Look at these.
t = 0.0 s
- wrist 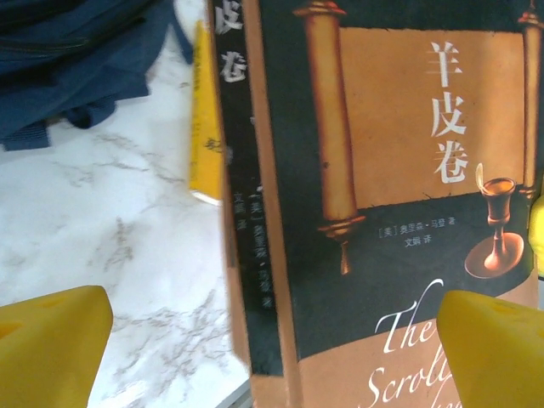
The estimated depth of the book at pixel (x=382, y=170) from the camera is 10.9 cm.
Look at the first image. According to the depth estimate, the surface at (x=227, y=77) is 9.3 cm from the camera.
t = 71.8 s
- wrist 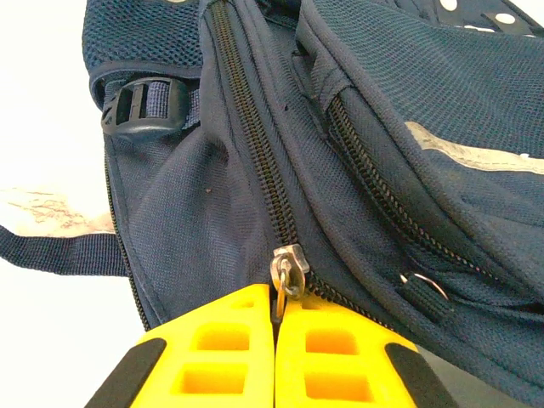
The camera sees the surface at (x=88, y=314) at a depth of 16.7 cm.
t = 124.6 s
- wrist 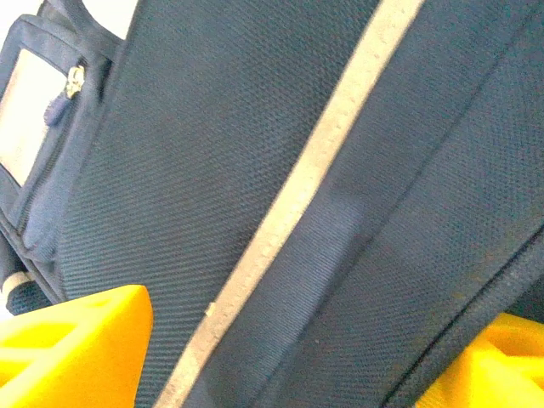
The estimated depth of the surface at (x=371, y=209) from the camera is 8.6 cm.
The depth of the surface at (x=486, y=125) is 7.2 cm.
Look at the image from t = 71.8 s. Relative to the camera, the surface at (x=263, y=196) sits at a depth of 9.6 cm.
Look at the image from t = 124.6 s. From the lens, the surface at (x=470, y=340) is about 6.3 cm away.
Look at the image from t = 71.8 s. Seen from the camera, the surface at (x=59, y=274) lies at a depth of 16.7 cm.
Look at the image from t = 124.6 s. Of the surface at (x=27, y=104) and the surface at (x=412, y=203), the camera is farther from the surface at (x=27, y=104).
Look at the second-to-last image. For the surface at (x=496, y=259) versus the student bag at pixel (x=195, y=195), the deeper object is the student bag at pixel (x=195, y=195).
